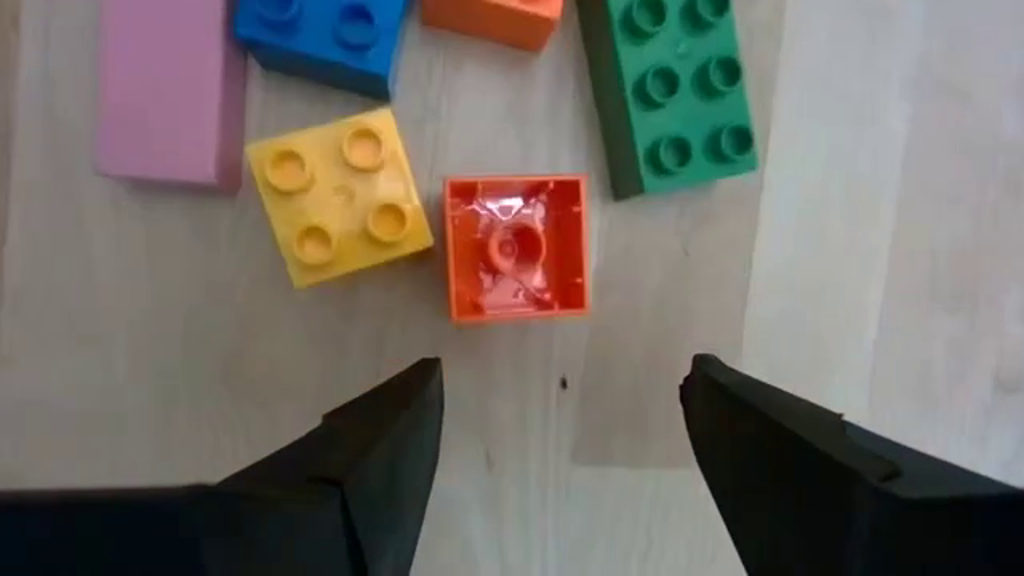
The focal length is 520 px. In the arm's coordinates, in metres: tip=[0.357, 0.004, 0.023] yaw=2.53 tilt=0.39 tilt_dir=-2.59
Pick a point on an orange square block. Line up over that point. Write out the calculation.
Orange square block: at (514, 216)
Where the gripper would land: (532, 360)
Error right in the picture ≈ -0.009 m
Error up in the picture ≈ 0.035 m
Picture right, in the arm's axes = (cos(yaw), sin(yaw)) = (cos(2.53), sin(2.53)) = (-0.819, 0.574)
Picture up, in the arm's axes = (-sin(yaw), cos(yaw)) = (-0.574, -0.819)
Move = error right * picture right + error up * picture up = -0.009 * (-0.819, 0.574) + 0.035 * (-0.574, -0.819) = (-0.013, -0.034) m
Goal = tip + move = (0.357, 0.004) + (-0.013, -0.034) = (0.344, -0.030) m
Distance to move = sqrt((-0.013)^2 + (-0.034)^2) = 0.036 m
Lined up before the move (within 0.02 m)? 0.036 >= 0.02, so no
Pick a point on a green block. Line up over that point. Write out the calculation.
Green block: at (663, 47)
Where the gripper would land: (532, 360)
Error right in the picture ≈ 0.027 m
Error up in the picture ≈ 0.076 m
Picture right, in the arm's axes = (cos(yaw), sin(yaw)) = (cos(2.53), sin(2.53)) = (-0.819, 0.574)
Picture up, in the arm's axes = (-sin(yaw), cos(yaw)) = (-0.574, -0.819)
Move = error right * picture right + error up * picture up = 0.027 * (-0.819, 0.574) + 0.076 * (-0.574, -0.819) = (-0.066, -0.047) m
Goal = tip + move = (0.357, 0.004) + (-0.066, -0.047) = (0.291, -0.043) m
Distance to move = sqrt((-0.066)^2 + (-0.047)^2) = 0.081 m
Lined up before the move (within 0.02 m)? 0.081 >= 0.02, so no
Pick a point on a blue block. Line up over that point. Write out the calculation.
Blue block: at (325, 40)
Where the gripper would land: (532, 360)
Error right in the picture ≈ -0.049 m
Error up in the picture ≈ 0.072 m
Picture right, in the arm's axes = (cos(yaw), sin(yaw)) = (cos(2.53), sin(2.53)) = (-0.819, 0.574)
Picture up, in the arm's axes = (-sin(yaw), cos(yaw)) = (-0.574, -0.819)
Move = error right * picture right + error up * picture up = -0.049 * (-0.819, 0.574) + 0.072 * (-0.574, -0.819) = (-0.001, -0.087) m
Goal = tip + move = (0.357, 0.004) + (-0.001, -0.087) = (0.356, -0.083) m
Distance to move = sqrt((-0.001)^2 + (-0.087)^2) = 0.087 m
Lined up before the move (within 0.02 m)? 0.087 >= 0.02, so no
